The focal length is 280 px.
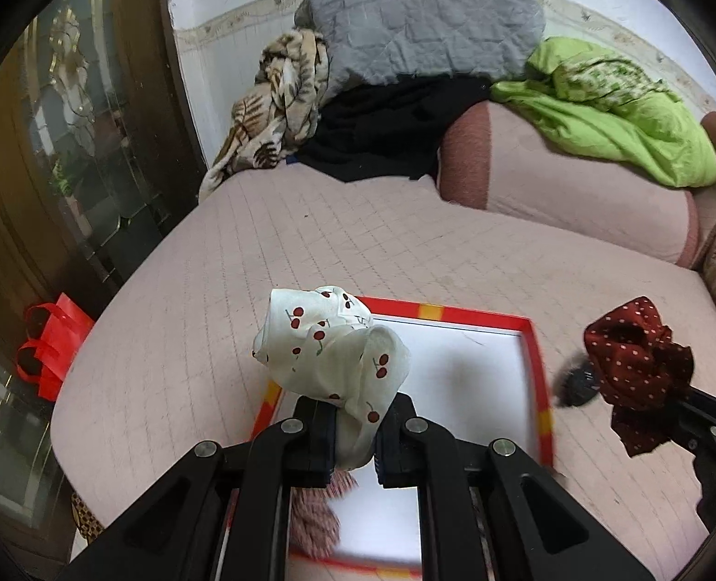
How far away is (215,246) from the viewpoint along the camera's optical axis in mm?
456

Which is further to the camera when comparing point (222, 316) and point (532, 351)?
point (222, 316)

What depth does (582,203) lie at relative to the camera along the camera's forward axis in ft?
1.44

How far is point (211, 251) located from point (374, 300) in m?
0.32

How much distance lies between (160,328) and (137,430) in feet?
0.51

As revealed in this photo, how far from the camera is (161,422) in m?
0.23

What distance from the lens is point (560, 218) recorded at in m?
0.48

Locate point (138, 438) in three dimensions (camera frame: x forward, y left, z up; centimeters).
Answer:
(21.7, 25.1, -16.8)

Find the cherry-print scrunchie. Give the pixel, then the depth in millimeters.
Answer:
(333,353), 88 millimeters

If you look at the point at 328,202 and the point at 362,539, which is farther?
the point at 328,202

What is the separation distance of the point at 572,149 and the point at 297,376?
2.045 ft

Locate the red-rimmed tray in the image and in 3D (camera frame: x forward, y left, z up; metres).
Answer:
[533, 358], at (0.258, -0.190, -0.072)

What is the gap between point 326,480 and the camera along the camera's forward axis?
0.212ft

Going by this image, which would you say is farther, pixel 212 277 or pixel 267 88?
pixel 267 88

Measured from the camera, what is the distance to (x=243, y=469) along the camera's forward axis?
0.06 meters

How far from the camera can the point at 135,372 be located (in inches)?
11.02

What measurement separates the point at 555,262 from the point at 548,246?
0.05 meters

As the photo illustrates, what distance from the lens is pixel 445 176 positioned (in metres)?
0.55

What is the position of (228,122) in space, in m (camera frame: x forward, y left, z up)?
(0.848, 0.482, 0.637)
